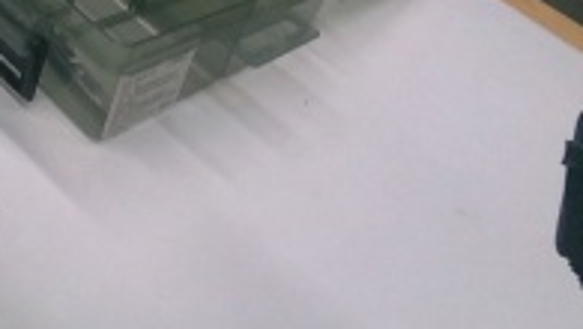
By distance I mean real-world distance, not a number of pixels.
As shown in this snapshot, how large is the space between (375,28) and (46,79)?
0.594 ft

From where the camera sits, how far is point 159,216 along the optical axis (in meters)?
0.195

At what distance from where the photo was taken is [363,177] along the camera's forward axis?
245mm

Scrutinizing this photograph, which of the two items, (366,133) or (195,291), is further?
(366,133)

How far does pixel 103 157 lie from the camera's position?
0.201 meters

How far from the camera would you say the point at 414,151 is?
0.270 m

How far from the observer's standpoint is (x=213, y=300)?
0.184 meters

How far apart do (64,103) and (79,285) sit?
0.063 meters

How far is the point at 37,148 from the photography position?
192mm

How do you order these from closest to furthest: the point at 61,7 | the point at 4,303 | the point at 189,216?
the point at 4,303, the point at 61,7, the point at 189,216

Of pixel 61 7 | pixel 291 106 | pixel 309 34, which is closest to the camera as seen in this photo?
pixel 61 7

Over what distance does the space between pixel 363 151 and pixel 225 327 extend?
0.101 metres

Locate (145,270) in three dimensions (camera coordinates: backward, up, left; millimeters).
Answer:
(-181, -29, 41)

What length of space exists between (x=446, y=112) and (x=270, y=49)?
11.2cm

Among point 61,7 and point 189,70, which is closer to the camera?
point 61,7

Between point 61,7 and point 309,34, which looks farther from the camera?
point 309,34

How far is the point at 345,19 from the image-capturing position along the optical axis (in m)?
0.323

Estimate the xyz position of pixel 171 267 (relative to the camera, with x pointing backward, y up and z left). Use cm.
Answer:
(-18.5, -2.9, 3.4)

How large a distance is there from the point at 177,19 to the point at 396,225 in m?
0.110

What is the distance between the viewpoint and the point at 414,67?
0.316 m

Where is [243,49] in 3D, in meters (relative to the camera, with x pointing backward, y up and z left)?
(-0.214, 0.038, 0.016)

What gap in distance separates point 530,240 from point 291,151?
0.321ft

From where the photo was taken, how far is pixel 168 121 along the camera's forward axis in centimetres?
22.3
